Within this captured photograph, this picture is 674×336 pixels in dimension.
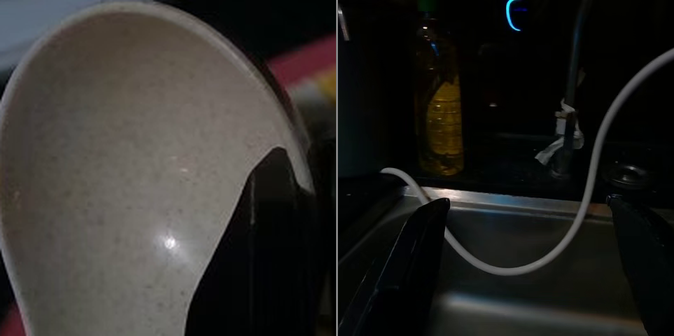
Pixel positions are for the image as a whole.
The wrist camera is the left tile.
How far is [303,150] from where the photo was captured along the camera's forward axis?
0.330ft

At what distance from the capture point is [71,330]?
15.1 cm

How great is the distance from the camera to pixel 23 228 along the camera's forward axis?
155mm

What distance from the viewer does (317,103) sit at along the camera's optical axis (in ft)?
0.562

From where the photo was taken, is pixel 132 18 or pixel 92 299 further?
pixel 92 299

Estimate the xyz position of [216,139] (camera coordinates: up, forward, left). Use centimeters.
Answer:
(0.6, 13.2, -1.0)

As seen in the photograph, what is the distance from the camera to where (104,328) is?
14.8 cm

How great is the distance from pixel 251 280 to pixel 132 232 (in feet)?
0.237

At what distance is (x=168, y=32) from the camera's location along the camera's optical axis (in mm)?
119

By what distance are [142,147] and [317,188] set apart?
2.17 inches

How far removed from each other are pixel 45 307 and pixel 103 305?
1.3 cm

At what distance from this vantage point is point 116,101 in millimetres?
140

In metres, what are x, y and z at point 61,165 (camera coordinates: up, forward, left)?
(0.001, 0.150, 0.022)

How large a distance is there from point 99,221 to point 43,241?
0.013 m

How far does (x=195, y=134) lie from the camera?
0.136 metres

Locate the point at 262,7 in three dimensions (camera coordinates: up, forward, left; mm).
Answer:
(55, 225, -32)

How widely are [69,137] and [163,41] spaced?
0.035 meters

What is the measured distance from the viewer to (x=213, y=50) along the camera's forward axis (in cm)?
11.5
